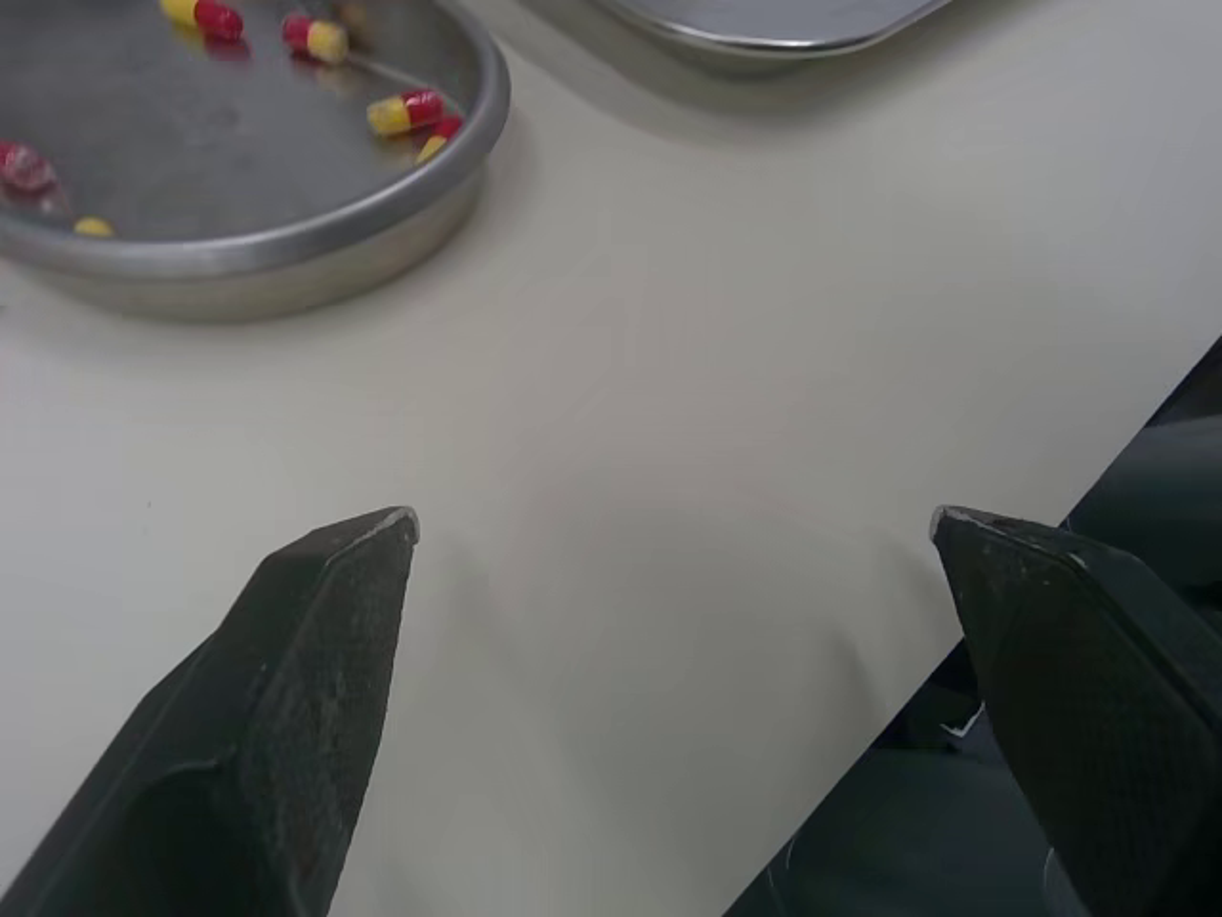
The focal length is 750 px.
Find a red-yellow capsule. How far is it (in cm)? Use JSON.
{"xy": [319, 39], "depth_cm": 18.9}
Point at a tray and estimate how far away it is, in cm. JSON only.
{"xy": [239, 176], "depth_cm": 17.0}
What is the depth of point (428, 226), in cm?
15.4
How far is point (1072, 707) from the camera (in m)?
0.072
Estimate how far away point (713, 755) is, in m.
0.117
